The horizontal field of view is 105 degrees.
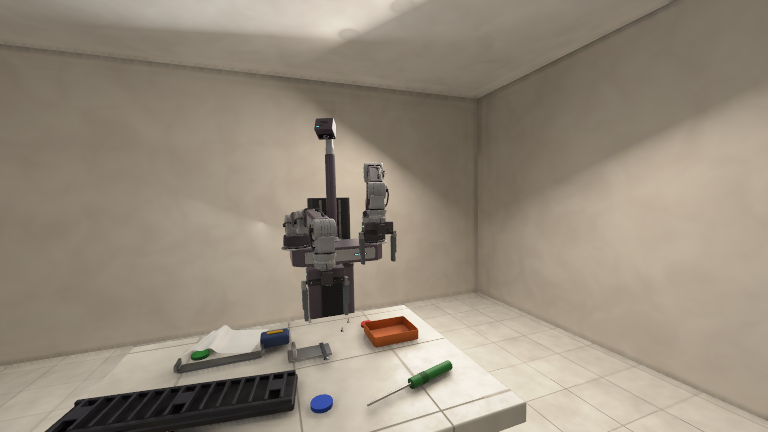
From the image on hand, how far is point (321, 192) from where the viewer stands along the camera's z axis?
317.4 cm

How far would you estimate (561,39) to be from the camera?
2.388m

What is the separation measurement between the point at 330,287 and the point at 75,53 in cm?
291.8

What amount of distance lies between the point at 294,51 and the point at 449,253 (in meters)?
2.739

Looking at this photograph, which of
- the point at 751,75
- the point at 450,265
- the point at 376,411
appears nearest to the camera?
the point at 376,411

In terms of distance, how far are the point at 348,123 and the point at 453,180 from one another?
1460 millimetres

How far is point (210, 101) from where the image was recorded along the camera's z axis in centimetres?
277.9

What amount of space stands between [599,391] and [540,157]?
199.6 cm

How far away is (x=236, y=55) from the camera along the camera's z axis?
99.83 inches

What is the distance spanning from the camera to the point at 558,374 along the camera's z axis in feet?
6.885

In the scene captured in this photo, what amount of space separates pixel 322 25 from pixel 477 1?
3.470ft

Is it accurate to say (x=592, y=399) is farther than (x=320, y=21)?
No

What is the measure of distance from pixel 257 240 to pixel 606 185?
10.262 ft

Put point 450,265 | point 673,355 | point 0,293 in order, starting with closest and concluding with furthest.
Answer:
point 673,355
point 0,293
point 450,265

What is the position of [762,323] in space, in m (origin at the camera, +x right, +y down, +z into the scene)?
(2.075, 0.589, 1.637)

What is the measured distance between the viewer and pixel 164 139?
2.670 m

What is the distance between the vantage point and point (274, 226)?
302.7 cm

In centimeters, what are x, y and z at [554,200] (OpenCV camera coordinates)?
(160.8, -14.6, 281.6)

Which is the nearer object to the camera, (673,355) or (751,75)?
(751,75)

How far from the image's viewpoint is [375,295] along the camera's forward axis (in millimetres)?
3444

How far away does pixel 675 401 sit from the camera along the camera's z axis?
70.98 inches

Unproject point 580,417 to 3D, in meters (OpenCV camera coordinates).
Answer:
(1.113, 1.141, 1.690)

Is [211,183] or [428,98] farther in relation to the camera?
[428,98]
